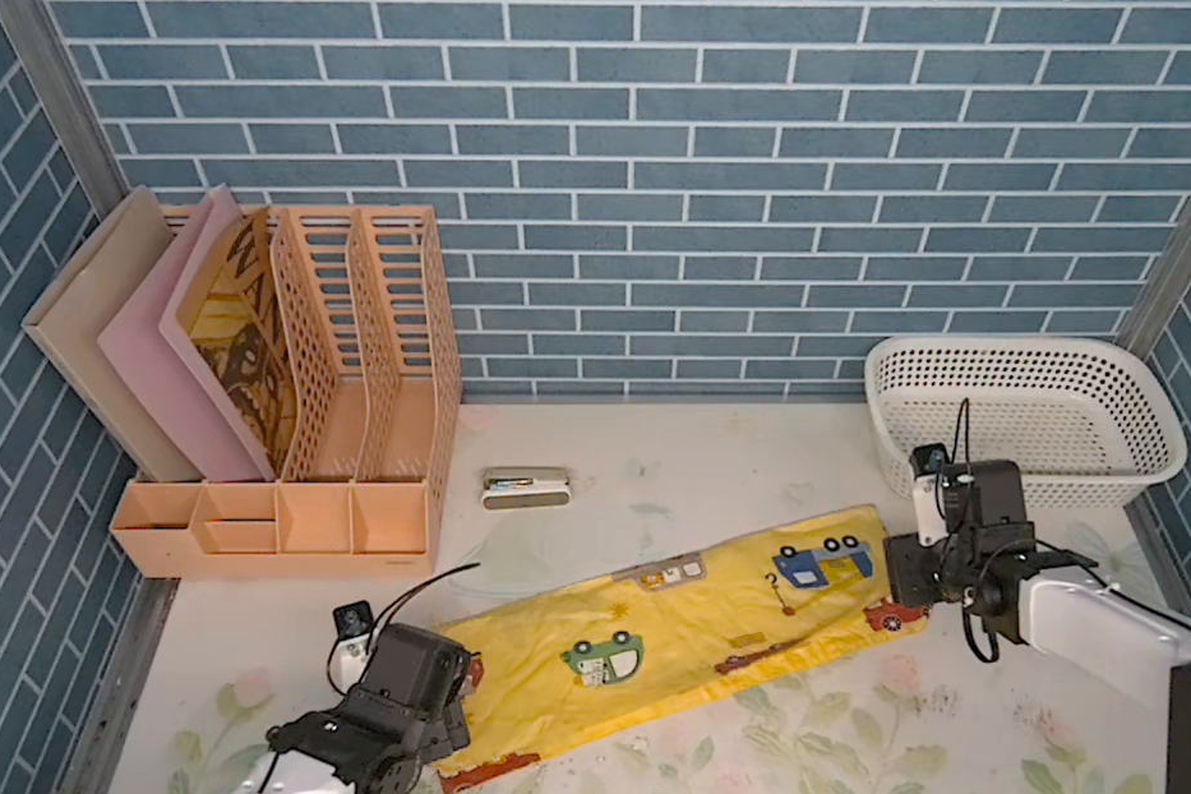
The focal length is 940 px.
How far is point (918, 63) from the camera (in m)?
0.93
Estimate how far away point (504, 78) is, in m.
0.94
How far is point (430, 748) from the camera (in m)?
0.80
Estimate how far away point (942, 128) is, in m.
0.98
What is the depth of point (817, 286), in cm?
113.1
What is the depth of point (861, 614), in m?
1.01
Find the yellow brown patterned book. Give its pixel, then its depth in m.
(241, 315), 1.018 m
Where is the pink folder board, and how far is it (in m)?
(137, 342), 0.905 m
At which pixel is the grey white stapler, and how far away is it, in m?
(499, 488), 1.112 m
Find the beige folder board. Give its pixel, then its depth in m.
(75, 314), 0.902 m
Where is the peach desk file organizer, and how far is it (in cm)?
(373, 310), 110.4 cm
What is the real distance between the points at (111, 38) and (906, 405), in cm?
98.2
